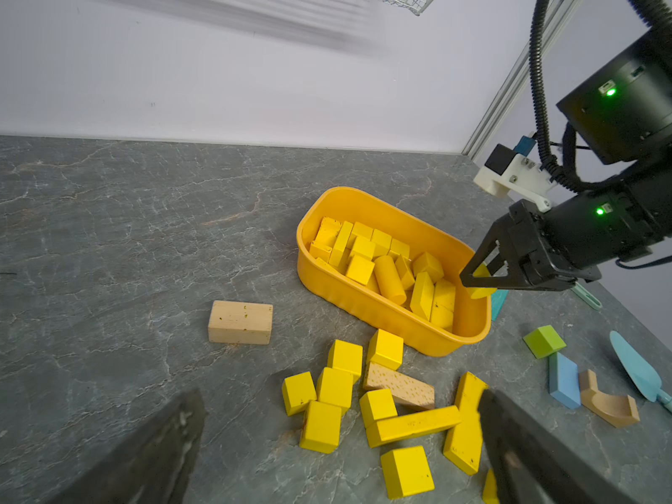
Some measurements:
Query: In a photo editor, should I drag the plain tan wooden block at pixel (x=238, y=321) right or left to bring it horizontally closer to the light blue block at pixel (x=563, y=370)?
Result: right
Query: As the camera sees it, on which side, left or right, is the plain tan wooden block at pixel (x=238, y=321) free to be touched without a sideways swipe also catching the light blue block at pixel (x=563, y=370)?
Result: left
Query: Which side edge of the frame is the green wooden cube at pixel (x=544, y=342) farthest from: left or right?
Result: left
